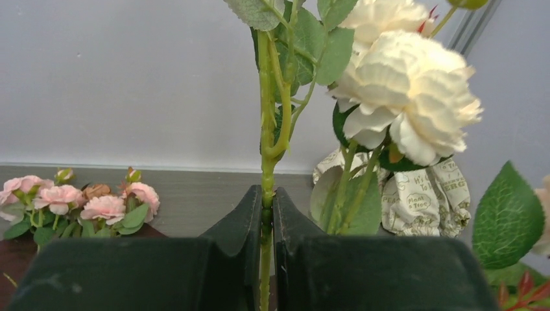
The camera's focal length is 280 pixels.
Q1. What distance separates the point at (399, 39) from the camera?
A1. 0.137 meters or so.

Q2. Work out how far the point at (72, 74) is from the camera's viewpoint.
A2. Approximately 0.495 meters.

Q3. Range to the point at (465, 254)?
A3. Depth: 0.036 meters.

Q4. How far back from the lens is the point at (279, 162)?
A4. It's 0.688 meters away.

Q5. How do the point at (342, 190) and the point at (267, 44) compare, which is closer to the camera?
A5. The closer one is the point at (267, 44).

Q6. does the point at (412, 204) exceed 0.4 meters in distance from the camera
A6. Yes.

